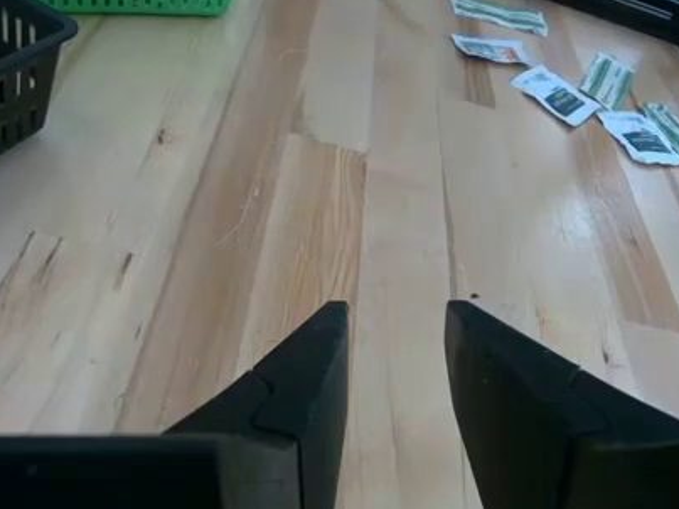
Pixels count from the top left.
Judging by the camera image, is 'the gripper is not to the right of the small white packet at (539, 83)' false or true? true
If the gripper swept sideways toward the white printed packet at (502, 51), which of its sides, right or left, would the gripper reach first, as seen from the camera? left
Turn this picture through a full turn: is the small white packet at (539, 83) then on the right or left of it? right
